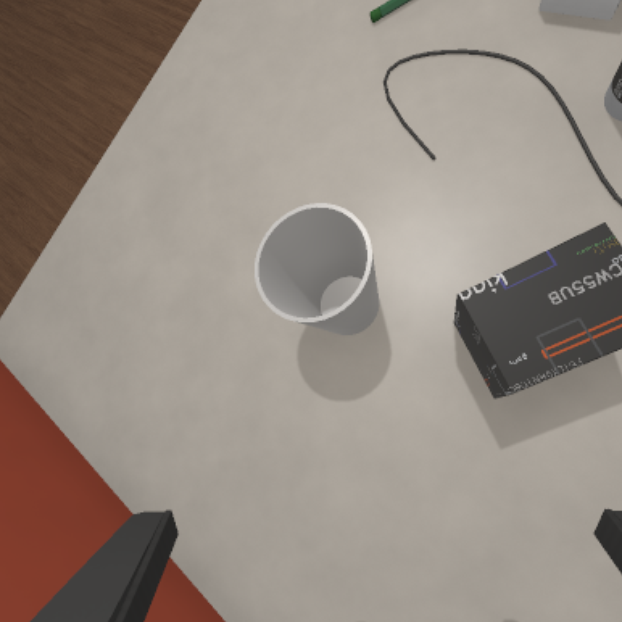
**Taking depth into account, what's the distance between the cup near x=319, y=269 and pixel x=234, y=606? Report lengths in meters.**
Around 0.305 meters.

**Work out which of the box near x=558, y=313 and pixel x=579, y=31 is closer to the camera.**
The box near x=558, y=313.

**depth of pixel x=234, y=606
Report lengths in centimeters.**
Around 31.3 centimeters.

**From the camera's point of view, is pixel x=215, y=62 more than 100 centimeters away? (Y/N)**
N.

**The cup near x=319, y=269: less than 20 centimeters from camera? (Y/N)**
N.

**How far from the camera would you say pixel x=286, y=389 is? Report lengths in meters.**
Around 0.350 meters.

